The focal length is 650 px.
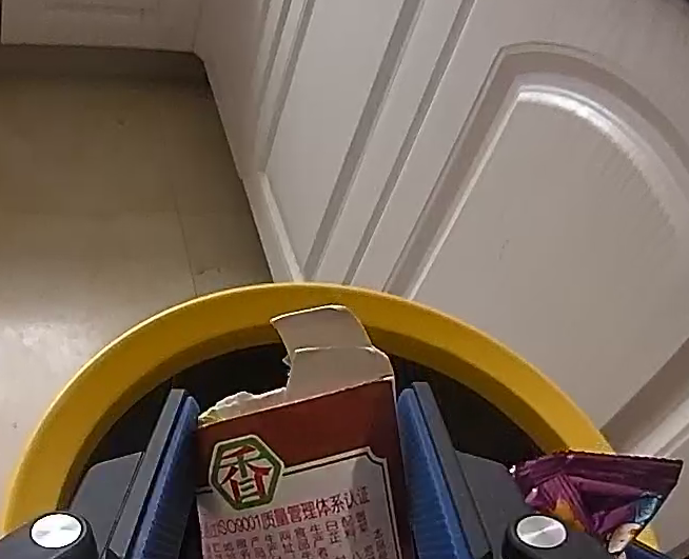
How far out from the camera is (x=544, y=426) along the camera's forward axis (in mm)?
298

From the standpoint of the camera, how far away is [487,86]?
1.473 feet

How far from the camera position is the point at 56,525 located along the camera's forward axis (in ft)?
0.247

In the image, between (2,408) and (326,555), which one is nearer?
(326,555)

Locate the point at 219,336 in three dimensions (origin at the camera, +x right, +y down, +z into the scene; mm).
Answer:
(-53, 24, 271)

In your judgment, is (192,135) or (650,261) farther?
(192,135)

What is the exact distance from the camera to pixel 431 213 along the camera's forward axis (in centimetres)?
52.6

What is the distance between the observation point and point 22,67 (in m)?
1.168

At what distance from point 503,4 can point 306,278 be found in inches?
17.25

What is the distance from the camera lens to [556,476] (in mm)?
173

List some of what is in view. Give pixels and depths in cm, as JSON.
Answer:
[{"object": "red-and-white printed paper packet", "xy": [302, 515], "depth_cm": 10.2}]

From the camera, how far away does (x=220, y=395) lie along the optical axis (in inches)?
11.23

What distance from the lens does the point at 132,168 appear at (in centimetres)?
110.9

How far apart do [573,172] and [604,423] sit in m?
0.152

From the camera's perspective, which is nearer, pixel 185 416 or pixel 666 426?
pixel 185 416

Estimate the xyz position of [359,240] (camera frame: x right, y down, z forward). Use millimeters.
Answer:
(15, -38, 640)

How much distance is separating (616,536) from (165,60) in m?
1.308

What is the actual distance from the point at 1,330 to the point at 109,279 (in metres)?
0.186
